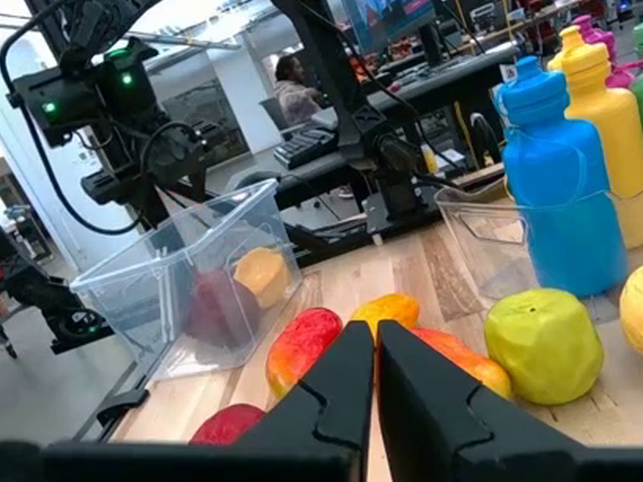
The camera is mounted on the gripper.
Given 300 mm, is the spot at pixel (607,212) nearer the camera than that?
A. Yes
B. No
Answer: B. No
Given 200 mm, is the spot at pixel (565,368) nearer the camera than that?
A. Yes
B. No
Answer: B. No
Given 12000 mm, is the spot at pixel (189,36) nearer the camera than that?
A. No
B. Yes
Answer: B. Yes
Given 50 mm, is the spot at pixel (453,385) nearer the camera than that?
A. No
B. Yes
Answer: A. No
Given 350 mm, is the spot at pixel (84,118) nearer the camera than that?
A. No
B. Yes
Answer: A. No
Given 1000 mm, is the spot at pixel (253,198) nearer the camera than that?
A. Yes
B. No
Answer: A. Yes
